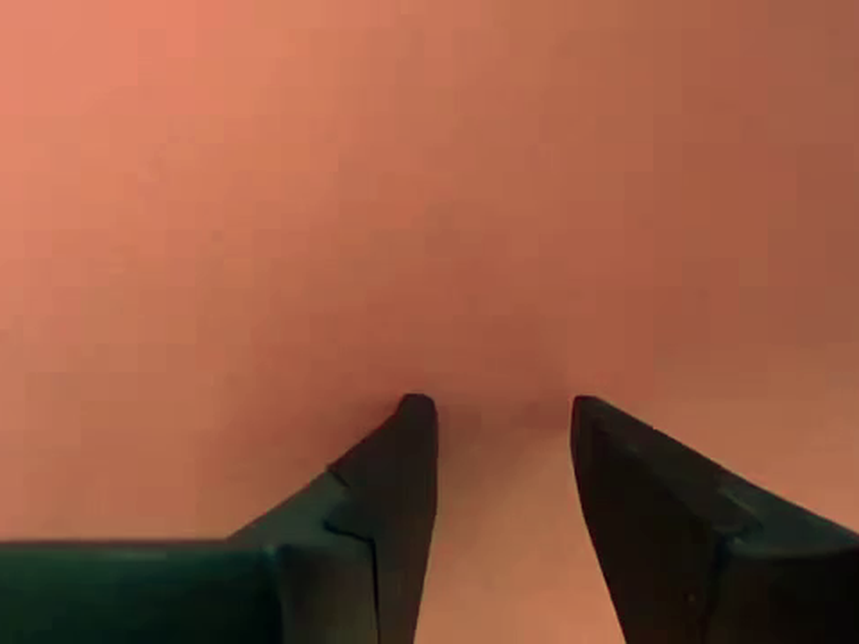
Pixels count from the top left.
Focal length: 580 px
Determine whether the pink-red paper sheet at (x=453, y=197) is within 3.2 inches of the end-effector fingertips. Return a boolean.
true

